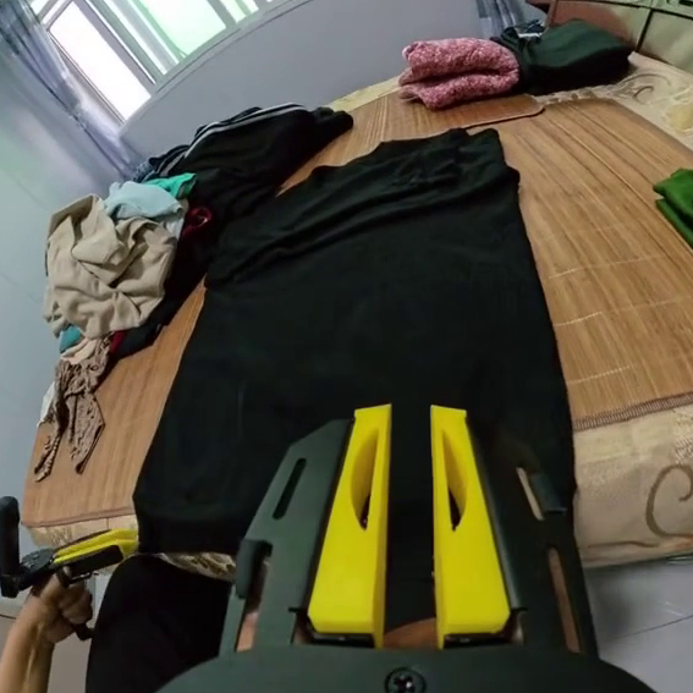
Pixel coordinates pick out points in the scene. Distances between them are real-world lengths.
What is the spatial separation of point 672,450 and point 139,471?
78.5cm

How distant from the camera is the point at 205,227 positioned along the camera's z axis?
35.05 inches

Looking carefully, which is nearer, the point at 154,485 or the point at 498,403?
the point at 498,403

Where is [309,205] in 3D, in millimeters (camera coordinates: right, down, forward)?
(-85, -301, 719)

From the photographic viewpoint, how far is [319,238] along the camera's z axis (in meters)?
0.639

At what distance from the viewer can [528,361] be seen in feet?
0.980

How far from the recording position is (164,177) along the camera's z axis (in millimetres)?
958

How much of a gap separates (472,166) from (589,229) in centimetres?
25.9

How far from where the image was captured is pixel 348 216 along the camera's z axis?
0.636 meters

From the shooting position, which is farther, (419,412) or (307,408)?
(307,408)

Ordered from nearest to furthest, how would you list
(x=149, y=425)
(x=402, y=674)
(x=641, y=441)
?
(x=402, y=674) < (x=641, y=441) < (x=149, y=425)

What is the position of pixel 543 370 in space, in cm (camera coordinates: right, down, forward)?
(18.3, 1.7, 28.3)

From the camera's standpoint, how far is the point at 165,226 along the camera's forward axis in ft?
2.747

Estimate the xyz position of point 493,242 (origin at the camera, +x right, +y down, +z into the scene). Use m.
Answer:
(0.180, -0.140, 0.406)

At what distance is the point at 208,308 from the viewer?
2.354 feet

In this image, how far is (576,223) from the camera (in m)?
0.397

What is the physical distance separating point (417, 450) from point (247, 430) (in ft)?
0.810

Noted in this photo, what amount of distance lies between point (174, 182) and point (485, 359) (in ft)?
3.179

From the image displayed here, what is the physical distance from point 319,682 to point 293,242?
705 mm

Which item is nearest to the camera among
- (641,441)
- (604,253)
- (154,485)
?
(641,441)

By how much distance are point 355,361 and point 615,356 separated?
0.290 metres

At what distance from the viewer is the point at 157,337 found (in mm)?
852

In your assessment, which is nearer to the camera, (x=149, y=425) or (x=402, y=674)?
(x=402, y=674)
